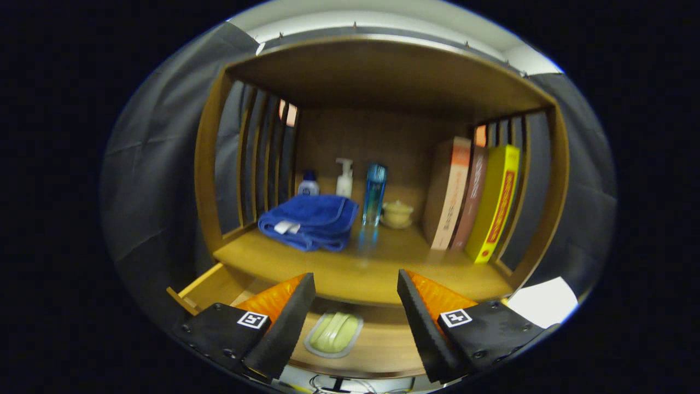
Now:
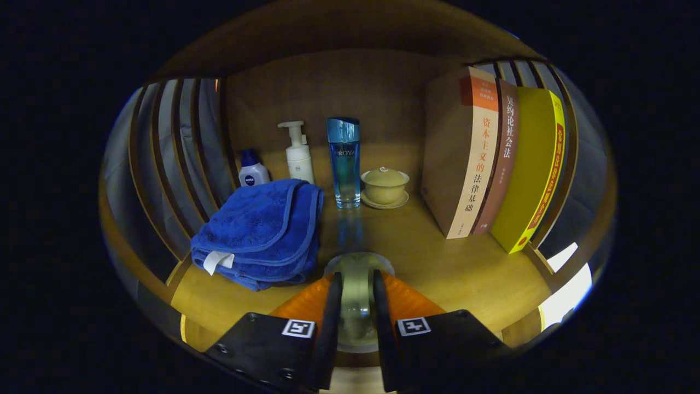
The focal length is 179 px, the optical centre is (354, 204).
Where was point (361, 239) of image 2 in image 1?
[375, 244]
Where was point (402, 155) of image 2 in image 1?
[412, 195]
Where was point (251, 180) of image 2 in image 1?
[307, 192]
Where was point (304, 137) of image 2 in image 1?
[351, 171]
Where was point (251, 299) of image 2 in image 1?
[301, 255]
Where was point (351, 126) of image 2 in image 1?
[383, 170]
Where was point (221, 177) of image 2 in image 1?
[286, 183]
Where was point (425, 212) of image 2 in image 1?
[421, 233]
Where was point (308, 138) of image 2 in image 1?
[353, 172]
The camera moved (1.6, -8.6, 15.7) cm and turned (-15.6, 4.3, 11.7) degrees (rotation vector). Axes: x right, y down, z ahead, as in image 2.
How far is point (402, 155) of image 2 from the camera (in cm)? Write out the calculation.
In image 1: (412, 195)
Lens distortion: too large to triangulate
Depth ≈ 34.3 cm
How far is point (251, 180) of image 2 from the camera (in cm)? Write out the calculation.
In image 1: (307, 192)
Lens distortion: too large to triangulate
Depth ≈ 32.0 cm
